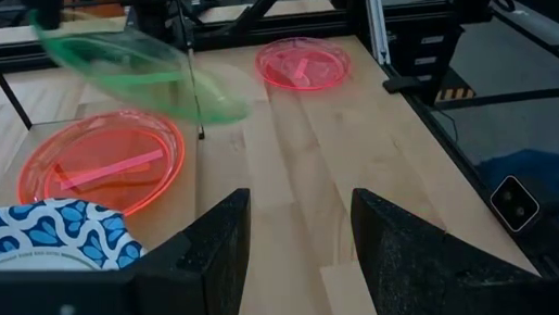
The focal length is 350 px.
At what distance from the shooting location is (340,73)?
1.841 ft

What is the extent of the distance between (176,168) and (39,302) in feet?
1.019

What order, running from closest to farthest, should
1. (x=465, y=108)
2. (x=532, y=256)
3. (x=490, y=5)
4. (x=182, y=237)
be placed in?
1. (x=182, y=237)
2. (x=532, y=256)
3. (x=490, y=5)
4. (x=465, y=108)

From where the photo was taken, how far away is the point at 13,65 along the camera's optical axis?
57.9 centimetres

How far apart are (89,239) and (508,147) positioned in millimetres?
1779

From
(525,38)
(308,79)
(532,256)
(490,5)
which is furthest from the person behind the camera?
(525,38)

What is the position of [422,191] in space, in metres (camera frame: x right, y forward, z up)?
(0.160, 0.395, -0.038)

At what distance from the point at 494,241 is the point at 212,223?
1.180 ft

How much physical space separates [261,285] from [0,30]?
0.737 meters

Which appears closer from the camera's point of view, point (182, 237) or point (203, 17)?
point (182, 237)

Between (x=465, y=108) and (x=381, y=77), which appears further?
(x=465, y=108)

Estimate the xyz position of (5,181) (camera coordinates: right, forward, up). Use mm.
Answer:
(-276, 348, -25)

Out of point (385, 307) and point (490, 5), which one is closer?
point (385, 307)

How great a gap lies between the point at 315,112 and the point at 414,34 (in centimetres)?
33.1

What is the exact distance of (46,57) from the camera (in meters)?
0.585

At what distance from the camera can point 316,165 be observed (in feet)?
1.390

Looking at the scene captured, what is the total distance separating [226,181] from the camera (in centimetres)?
40.8

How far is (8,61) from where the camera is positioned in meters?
0.578

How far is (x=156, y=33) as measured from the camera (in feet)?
1.935

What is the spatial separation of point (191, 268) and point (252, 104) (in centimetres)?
45.9

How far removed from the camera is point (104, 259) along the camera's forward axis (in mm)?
237

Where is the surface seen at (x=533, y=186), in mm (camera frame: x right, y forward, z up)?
(241, 334, -27)

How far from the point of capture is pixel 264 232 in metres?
0.359
